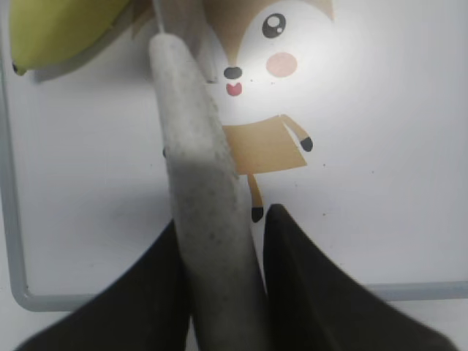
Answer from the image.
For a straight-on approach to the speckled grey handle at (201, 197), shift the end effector 1 cm to the left and 3 cm up.
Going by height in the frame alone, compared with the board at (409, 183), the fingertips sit lower.
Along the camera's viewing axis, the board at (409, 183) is 16 cm out.
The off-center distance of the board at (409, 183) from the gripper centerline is 8 cm to the right.
